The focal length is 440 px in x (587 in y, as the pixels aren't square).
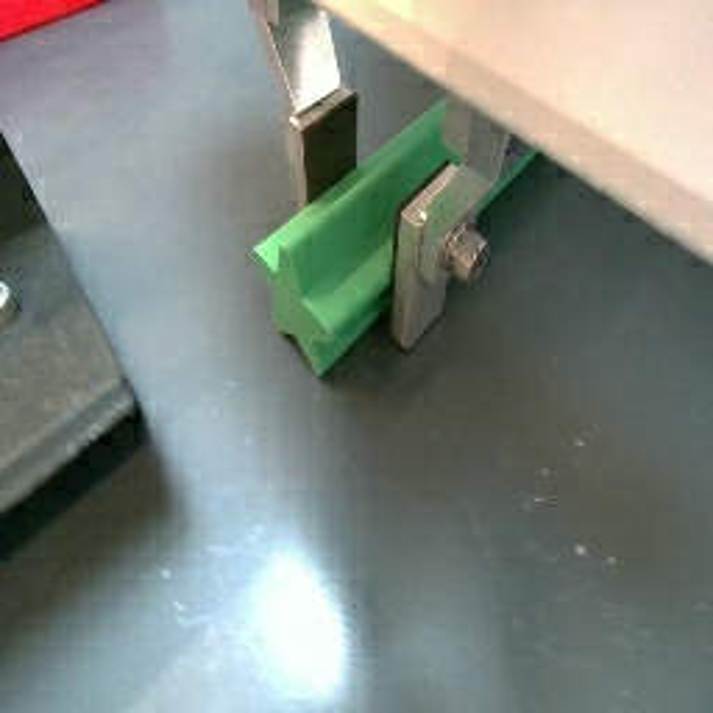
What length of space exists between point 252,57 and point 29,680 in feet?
0.702

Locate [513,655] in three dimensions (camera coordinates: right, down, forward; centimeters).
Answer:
(3.9, 5.3, 10.1)

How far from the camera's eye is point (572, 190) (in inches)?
6.91

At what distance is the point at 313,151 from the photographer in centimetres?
12.9

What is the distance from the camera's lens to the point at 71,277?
14.5cm

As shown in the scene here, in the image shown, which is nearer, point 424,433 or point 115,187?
point 424,433

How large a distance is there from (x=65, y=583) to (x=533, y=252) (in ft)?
0.542

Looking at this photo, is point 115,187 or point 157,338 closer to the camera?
point 157,338

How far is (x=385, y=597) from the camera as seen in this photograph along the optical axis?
10.7 cm

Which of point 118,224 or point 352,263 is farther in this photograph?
point 118,224

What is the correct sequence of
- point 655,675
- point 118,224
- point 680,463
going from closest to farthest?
point 655,675 < point 680,463 < point 118,224

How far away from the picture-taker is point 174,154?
0.187m

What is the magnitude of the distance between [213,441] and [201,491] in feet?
0.038

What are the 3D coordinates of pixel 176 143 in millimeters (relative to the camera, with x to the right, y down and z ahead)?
(-76, -70, 190)

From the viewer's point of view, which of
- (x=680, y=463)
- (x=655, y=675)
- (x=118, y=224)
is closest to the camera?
(x=655, y=675)

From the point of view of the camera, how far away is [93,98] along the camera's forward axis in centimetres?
20.7

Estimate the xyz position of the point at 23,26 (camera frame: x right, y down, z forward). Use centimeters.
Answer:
(-17.7, -13.5, 23.5)

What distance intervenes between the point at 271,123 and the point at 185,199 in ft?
0.163

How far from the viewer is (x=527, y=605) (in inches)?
4.16

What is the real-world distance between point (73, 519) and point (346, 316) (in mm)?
84

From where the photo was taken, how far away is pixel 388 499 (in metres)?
0.118

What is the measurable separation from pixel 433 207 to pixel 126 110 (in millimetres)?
168

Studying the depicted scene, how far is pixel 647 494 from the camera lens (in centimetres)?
11.8
